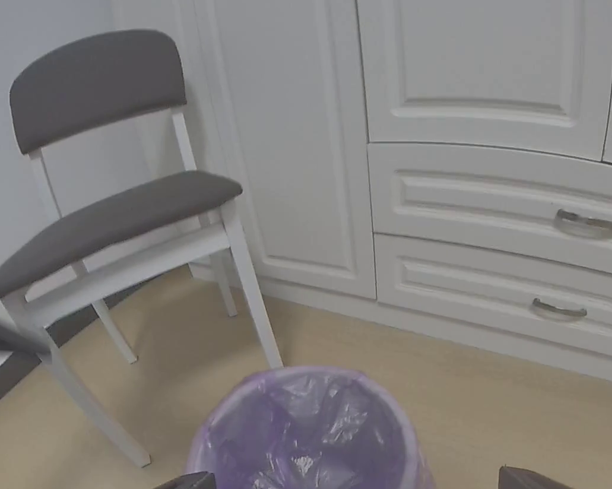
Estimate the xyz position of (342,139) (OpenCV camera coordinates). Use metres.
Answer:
(0.068, -0.209, 0.609)

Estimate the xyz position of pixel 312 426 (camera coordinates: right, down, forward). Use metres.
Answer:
(0.003, 0.218, 0.330)

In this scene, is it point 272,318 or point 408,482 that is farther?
point 272,318

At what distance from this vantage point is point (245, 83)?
2.237 feet

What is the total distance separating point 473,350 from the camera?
0.615 metres

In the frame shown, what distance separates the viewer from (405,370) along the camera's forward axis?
60.7 cm

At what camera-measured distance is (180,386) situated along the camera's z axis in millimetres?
679

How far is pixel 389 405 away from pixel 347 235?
1.502 feet

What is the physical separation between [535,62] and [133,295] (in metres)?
1.415

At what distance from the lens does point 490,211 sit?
1.616 feet

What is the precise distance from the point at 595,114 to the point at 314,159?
0.516 metres

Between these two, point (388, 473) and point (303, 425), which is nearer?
point (388, 473)

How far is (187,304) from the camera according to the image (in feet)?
3.407

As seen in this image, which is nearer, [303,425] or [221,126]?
[303,425]

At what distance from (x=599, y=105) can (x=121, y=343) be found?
1138 mm

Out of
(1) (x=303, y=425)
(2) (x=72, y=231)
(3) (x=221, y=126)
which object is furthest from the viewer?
(3) (x=221, y=126)

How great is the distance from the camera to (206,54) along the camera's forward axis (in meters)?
0.705

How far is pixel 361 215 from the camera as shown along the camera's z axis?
0.656m

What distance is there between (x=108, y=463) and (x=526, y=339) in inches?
37.38

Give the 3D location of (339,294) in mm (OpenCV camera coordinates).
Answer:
(87, 129, 805)

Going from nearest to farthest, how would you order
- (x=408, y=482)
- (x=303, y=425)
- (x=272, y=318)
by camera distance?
(x=408, y=482) < (x=303, y=425) < (x=272, y=318)

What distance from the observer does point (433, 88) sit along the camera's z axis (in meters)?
0.476

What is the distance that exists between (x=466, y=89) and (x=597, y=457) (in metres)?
0.677
